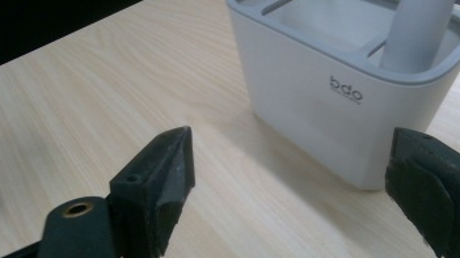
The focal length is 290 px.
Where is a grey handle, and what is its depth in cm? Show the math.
Location: (420, 20)
Edge pixels: (397, 10), (446, 26)
Apparent span = √((446 - 397)² + (26 - 10)²) = 52 px
Physical span ≈ 2.2 cm
Distance = focal length · physical span / apparent span = 290 · 2.2 / 52 = 12.3 cm
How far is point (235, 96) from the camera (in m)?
0.298
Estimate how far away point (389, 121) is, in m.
0.149
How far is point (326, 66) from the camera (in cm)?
15.2
